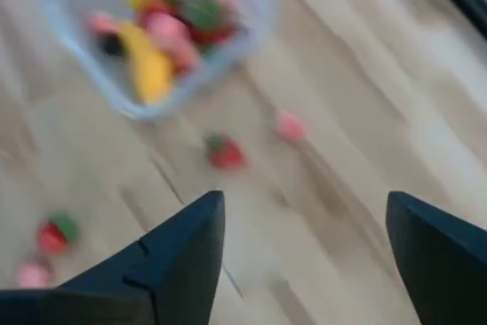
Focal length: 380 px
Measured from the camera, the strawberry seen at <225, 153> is 36.8 cm away.
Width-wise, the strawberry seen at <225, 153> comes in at 3.3 cm.
